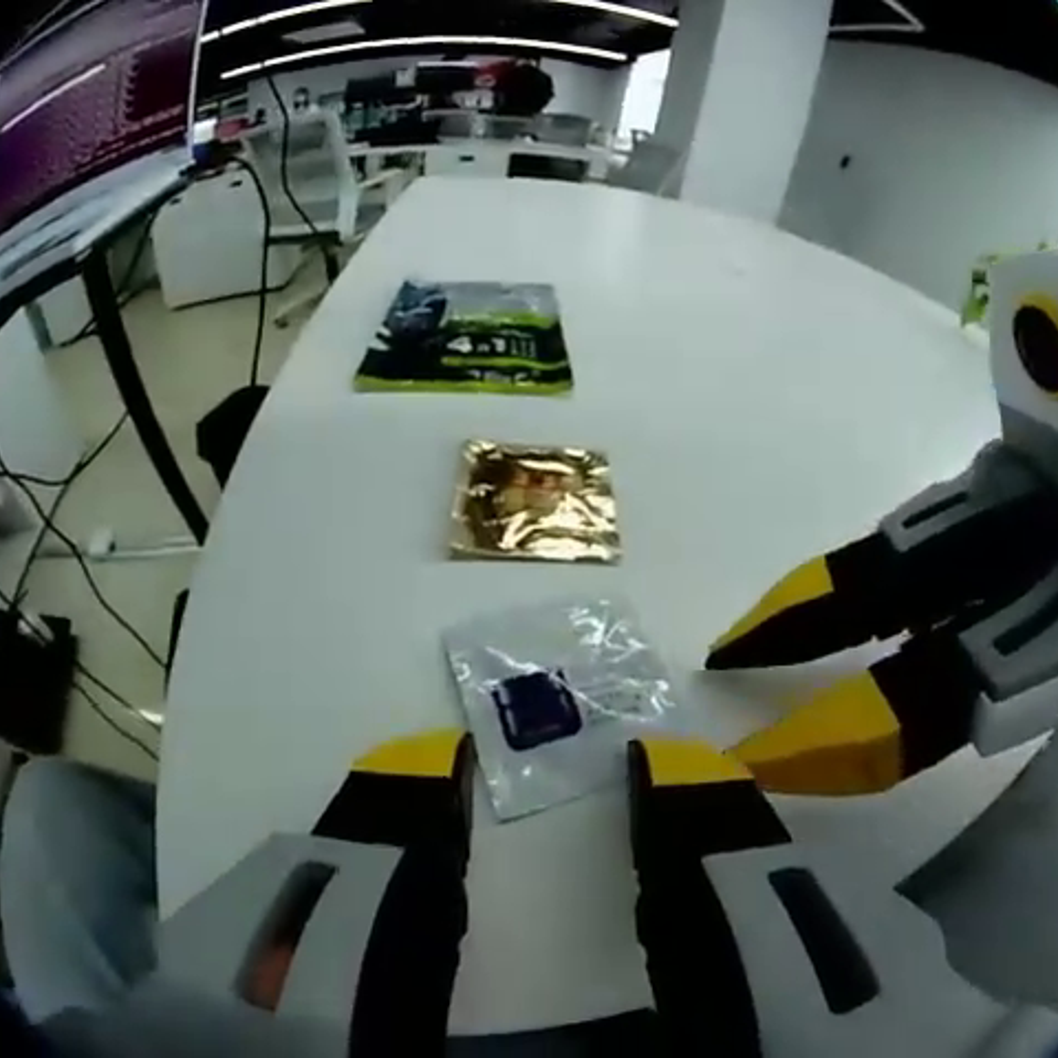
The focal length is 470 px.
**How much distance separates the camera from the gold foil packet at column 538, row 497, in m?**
0.187 m

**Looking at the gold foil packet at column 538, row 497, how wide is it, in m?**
0.064 m

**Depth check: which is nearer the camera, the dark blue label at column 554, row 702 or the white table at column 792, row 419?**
the dark blue label

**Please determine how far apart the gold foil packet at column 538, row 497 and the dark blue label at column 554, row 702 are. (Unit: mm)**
83 mm

